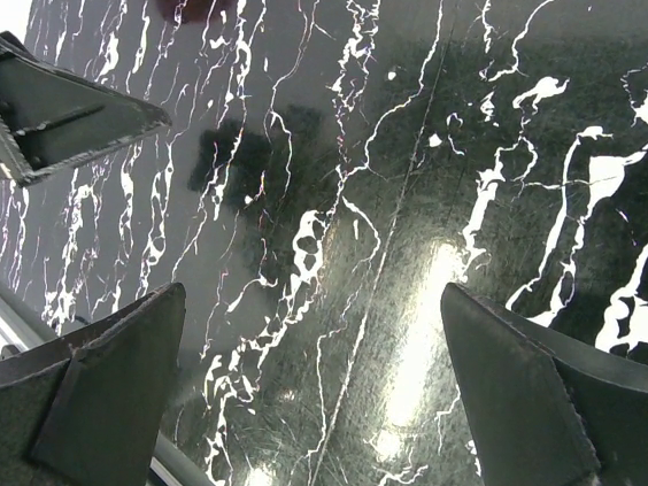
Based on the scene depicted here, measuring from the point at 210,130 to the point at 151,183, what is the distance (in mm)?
81

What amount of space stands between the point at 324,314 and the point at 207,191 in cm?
13.8

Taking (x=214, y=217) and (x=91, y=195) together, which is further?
(x=91, y=195)

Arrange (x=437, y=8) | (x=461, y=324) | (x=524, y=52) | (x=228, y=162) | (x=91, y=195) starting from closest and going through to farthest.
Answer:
(x=461, y=324), (x=524, y=52), (x=437, y=8), (x=228, y=162), (x=91, y=195)

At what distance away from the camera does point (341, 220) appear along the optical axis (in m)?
0.265

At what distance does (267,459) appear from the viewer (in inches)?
11.26

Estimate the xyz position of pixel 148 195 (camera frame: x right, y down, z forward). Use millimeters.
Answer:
(-150, -40, 382)

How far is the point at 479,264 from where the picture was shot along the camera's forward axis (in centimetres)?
21.7

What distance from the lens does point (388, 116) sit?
25.2cm

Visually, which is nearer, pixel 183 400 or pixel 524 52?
pixel 524 52

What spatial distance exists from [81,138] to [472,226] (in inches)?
8.39

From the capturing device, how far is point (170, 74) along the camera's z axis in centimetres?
37.6

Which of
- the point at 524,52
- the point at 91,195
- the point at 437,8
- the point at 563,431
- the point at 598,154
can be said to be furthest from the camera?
the point at 91,195

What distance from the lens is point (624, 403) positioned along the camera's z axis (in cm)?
6.3

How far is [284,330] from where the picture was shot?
11.22 inches

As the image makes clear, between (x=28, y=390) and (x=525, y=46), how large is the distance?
9.13 inches

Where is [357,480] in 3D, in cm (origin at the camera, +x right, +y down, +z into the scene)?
(1.9, 13.1, 24.8)

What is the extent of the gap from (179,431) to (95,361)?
282 mm

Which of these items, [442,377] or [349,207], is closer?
[442,377]

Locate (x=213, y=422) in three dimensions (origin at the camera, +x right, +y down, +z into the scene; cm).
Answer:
(-7.8, 12.6, 31.7)

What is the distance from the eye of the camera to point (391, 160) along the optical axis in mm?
249

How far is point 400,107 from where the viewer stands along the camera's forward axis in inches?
9.74

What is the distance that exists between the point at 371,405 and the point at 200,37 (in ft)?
0.996
